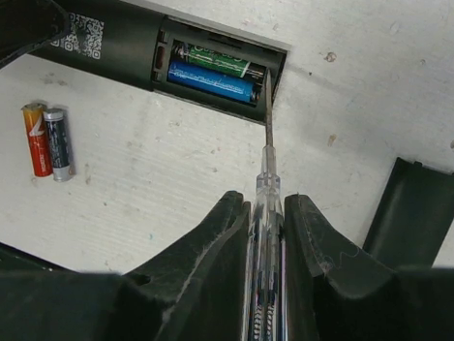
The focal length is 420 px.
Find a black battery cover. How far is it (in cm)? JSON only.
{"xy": [413, 210], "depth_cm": 22.2}
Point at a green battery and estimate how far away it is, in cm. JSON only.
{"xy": [220, 62], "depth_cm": 20.3}
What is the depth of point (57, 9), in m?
0.192
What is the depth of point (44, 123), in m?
0.236
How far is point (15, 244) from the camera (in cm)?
28.1
